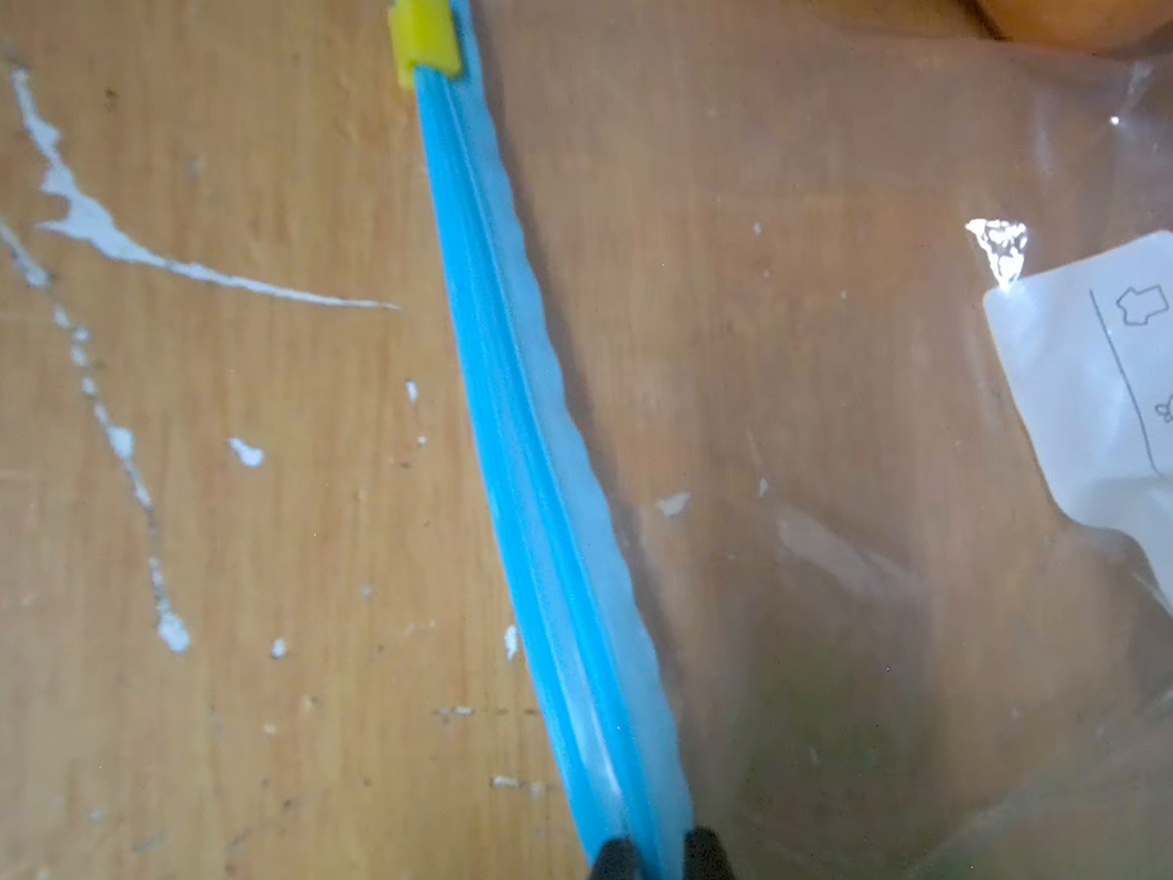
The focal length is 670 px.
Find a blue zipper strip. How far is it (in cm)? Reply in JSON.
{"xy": [515, 415], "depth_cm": 11.1}
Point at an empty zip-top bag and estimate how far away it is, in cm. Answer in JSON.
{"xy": [813, 363], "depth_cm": 14.0}
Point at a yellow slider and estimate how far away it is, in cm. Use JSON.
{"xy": [429, 35], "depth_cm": 11.8}
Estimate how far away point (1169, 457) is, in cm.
16.2
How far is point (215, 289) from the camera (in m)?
0.10
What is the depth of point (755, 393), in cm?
13.4
